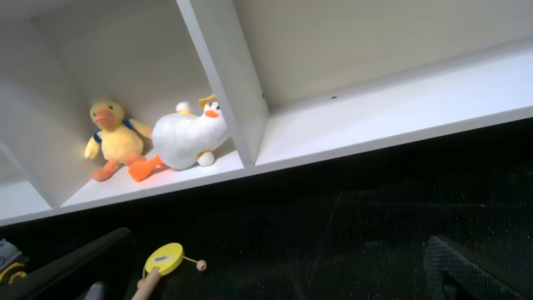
- the yellow plush duck at (119, 140) depth estimate (inches): 17.5
- Aim at the wooden handle image vertical direction: down
- jaw alignment to the rattle (inches): 5.2 left, then 8.4 down
- fingertips → the white plush duck at (189, 134) (inches): 10.5
- the yellow plush duck at (119, 140) offset left or right (inches): 9.7 left
- lateral correction for the wooden handle: left
